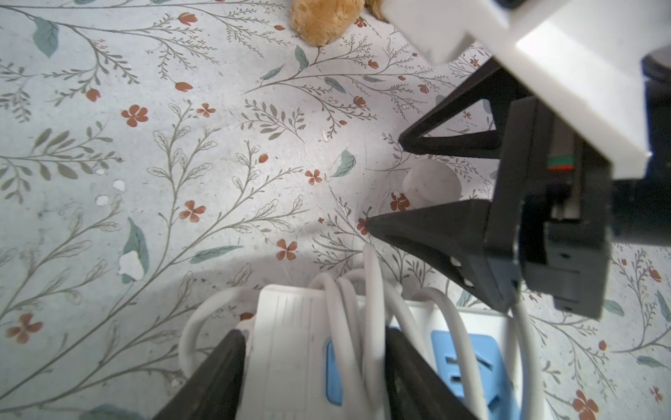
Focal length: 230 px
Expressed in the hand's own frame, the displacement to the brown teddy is 0.3 centimetres right, 13.4 centimetres up and 20.0 centimetres forward.
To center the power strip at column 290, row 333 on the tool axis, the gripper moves 1.1 centimetres left and 0.7 centimetres up.
